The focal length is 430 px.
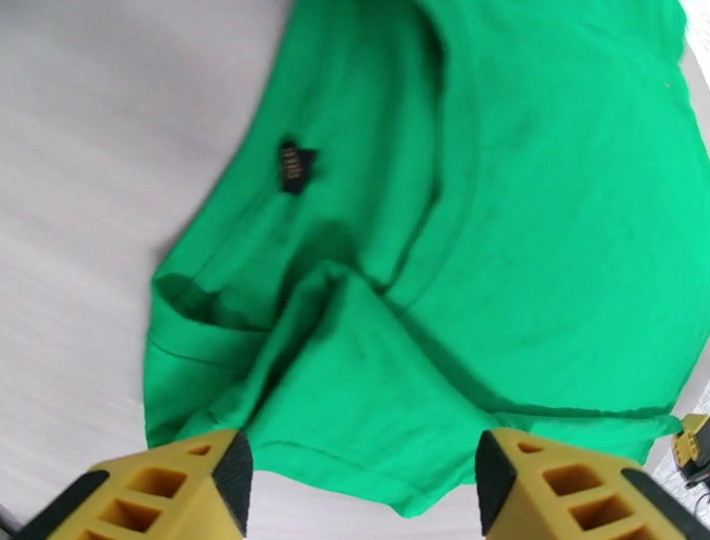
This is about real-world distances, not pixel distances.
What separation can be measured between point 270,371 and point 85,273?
8.5cm

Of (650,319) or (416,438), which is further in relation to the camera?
(650,319)

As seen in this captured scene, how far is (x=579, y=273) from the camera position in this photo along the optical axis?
23.7cm

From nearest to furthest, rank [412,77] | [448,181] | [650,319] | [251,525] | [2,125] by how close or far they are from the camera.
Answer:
[2,125], [412,77], [448,181], [251,525], [650,319]

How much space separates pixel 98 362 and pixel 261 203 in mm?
96

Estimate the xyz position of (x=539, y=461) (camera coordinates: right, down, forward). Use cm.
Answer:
(3.7, 3.8, 7.2)

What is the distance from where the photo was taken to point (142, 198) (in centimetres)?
13.7

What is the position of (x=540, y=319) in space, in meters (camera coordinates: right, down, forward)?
(0.110, 0.030, 0.233)

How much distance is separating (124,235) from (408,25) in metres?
0.14

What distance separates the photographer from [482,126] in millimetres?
178

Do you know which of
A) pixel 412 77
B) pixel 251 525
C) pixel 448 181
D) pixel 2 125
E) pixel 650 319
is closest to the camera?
pixel 2 125

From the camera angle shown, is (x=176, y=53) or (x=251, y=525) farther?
(x=251, y=525)

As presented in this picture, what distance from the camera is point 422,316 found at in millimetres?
195

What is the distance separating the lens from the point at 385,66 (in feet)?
0.51

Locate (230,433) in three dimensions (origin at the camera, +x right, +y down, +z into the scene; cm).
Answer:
(-2.7, 3.6, 8.6)

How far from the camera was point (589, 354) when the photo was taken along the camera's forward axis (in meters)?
0.27

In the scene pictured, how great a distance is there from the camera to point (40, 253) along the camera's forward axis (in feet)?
0.41

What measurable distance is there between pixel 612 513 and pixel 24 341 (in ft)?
0.65

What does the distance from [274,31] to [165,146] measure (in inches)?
2.27

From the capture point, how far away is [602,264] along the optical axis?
24.5cm

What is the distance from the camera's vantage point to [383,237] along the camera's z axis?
17.5cm

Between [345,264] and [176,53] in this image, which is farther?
[345,264]

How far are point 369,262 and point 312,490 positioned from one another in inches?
5.28
